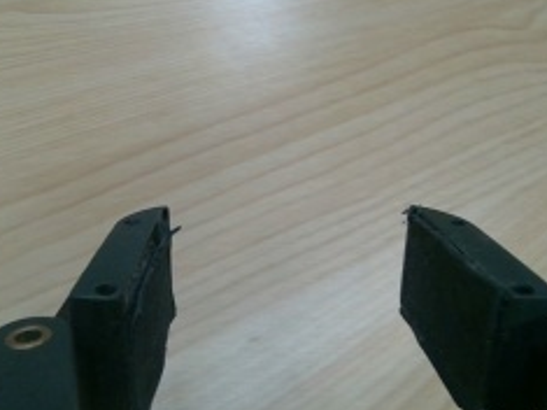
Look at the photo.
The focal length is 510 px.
excess range of the spot at pixel [45, 185] relative to the spot at pixel [531, 313] - 10 cm
depth to the spot at pixel [354, 31] - 25 cm
the spot at pixel [31, 399] depth estimate - 5 cm
farther object (the spot at pixel [80, 322] | the spot at pixel [387, 227]) - the spot at pixel [387, 227]
the spot at pixel [29, 168] z distance from camera - 18 cm
